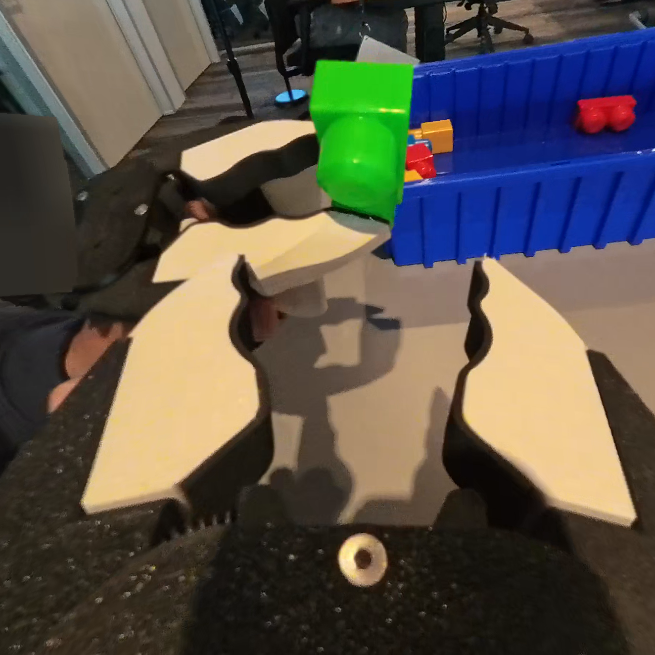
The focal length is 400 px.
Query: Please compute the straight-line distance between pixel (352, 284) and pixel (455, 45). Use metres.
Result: 3.344 metres
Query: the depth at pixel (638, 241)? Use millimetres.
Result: 336 millimetres
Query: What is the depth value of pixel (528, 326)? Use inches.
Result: 3.7 inches
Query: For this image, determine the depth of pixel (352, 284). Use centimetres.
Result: 38.6 centimetres
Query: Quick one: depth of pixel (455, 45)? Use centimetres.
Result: 275.0 centimetres
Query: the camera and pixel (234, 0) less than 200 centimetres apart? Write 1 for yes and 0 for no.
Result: 0
